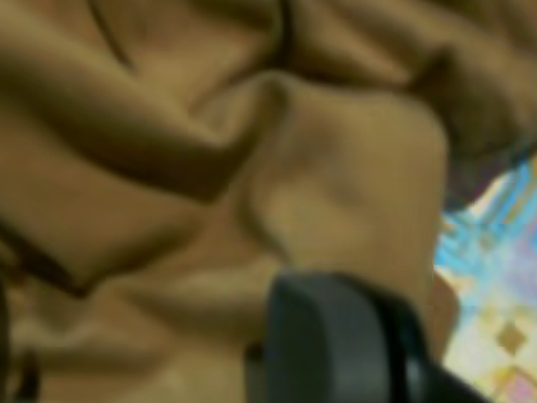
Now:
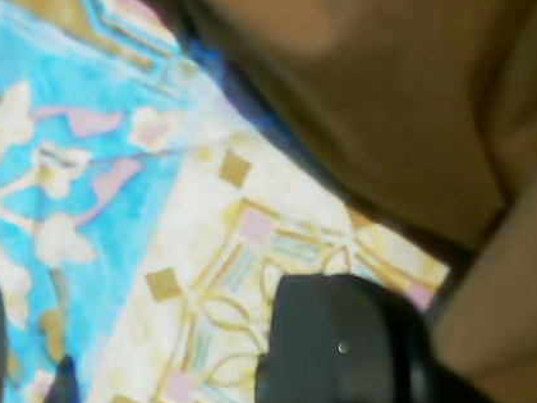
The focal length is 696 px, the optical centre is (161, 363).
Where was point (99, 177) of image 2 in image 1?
hidden
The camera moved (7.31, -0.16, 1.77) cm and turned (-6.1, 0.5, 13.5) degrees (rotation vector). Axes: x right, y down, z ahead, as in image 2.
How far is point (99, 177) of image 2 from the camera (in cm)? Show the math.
Match in image 1: hidden, so can't triangulate
Depth ≈ 17.8 cm
